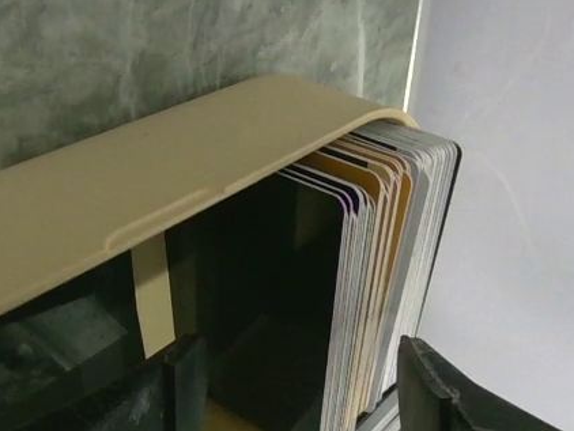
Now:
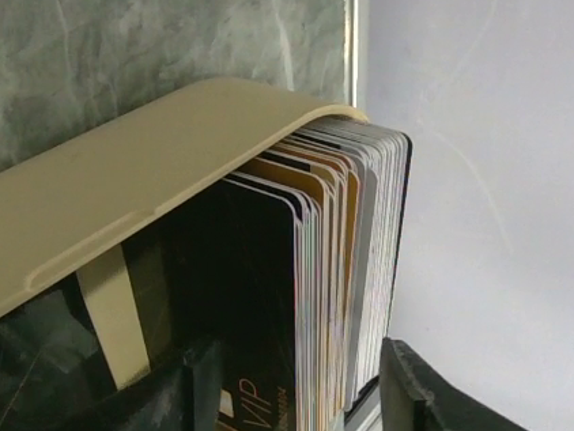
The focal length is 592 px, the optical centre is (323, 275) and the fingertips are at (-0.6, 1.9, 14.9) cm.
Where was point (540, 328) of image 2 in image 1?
[557, 347]
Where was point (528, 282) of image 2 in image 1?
[550, 301]
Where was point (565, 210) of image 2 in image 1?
out of view
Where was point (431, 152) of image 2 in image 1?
[469, 169]
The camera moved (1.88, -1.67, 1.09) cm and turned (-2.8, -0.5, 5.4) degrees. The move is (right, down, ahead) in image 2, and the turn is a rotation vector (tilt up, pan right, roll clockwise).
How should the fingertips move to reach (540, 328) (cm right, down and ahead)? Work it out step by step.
Same point in image 1: (557, 347)
Lens distortion: small
Without the rotation = (557, 347) rotated by (2.8, 0.5, -5.4) degrees = (566, 296)
Disparity in y = 296 − 328 = -32 px
Pixels from centre = 296 − 275 = 21 px
Depth = (focal length × move down − pixels from centre × move ahead) / disparity = (592 × (-1.67) − 21 × 1.09) / (-32) = (-988.64 − 22.89) / (-32) = -1011.53 / (-32) = 31.6 cm
Right of the camera = (x − centre x) × depth / focal length = (540 − 323) × 31.6 / 592 = 11.6 cm
Down from the camera = (y − centre y) × depth / focal length = (328 − 275) × 31.6 / 592 = 2.8 cm
From the fingertips = (right, down, depth) − fingertips = (11.6, 2.8, 31.6) − (-0.6, 1.9, 14.9) = (12.2, 0.9, 16.7) cm
Would the fingertips close on that exact spot? no
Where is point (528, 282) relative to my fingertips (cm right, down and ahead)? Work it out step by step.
Same point in image 1: (550, 301)
Lens distortion: small
Without the rotation = (550, 301) rotated by (2.8, 0.5, -5.4) degrees = (556, 250)
Disparity in y = 250 − 282 = -32 px
Pixels from centre = 250 − 275 = -25 px
Depth = (focal length × move down − pixels from centre × move ahead) / disparity = (592 × (-1.67) − (-25) × 1.09) / (-32) = (-988.64 − (-27.25)) / (-32) = -961.39 / (-32) = 30.0 cm
Right of the camera = (x − centre x) × depth / focal length = (528 − 323) × 30.0 / 592 = 10.4 cm
Down from the camera = (y − centre y) × depth / focal length = (282 − 275) × 30.0 / 592 = 0.4 cm
From the fingertips = (right, down, depth) − fingertips = (10.4, 0.4, 30.0) − (-0.6, 1.9, 14.9) = (11.0, -1.5, 15.1) cm
Would the fingertips close on that exact spot? no
